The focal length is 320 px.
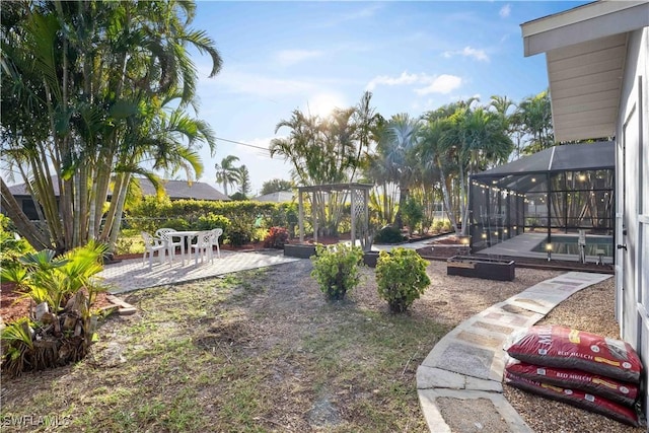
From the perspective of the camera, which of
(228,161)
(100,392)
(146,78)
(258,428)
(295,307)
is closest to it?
(258,428)

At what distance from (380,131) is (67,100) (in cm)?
1134

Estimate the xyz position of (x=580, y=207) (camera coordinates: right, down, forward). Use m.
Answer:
(7.99, -0.28, 9.88)

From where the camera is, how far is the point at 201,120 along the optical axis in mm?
8531

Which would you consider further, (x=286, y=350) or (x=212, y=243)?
(x=212, y=243)

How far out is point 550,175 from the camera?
8.53 meters

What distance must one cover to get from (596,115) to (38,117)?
28.8 feet

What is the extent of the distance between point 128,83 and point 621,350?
370 inches

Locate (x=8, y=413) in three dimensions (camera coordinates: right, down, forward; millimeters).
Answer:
(-2259, 1407, 2266)

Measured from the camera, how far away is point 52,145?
6.33 m

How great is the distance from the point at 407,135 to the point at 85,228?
1772cm

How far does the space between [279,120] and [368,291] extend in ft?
34.0

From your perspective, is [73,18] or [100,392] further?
[73,18]

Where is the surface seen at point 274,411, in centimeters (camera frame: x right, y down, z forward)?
(-36, 140, 227)

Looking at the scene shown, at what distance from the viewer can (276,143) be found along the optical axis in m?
13.8

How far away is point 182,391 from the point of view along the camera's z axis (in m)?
2.50

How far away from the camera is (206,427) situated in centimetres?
210

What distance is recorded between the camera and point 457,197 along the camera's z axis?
20.0 metres

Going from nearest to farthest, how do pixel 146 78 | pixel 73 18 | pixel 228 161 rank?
pixel 73 18 → pixel 146 78 → pixel 228 161

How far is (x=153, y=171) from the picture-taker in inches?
303

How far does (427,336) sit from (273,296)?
266cm

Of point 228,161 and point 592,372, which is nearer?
point 592,372

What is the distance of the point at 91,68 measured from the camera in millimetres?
6512
